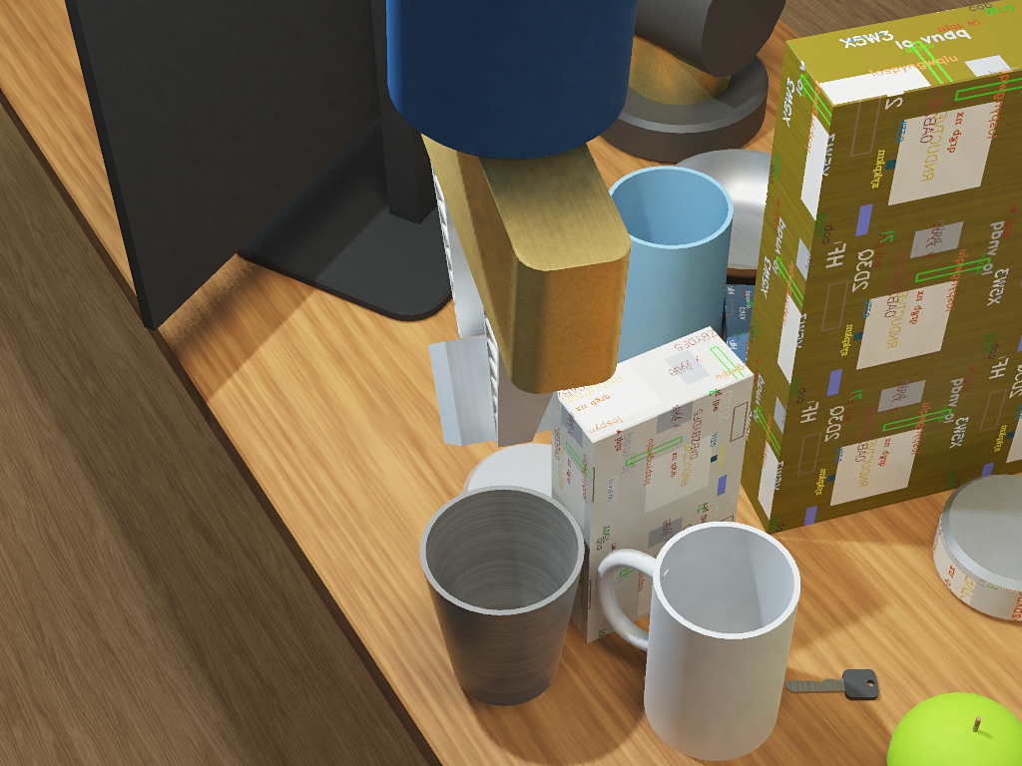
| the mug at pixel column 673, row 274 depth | 99.2 centimeters |
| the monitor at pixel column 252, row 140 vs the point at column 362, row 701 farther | the point at column 362, row 701 |
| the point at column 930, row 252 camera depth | 83.6 centimeters |
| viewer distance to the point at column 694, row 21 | 112.0 centimeters |
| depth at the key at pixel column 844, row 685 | 89.3 centimeters |
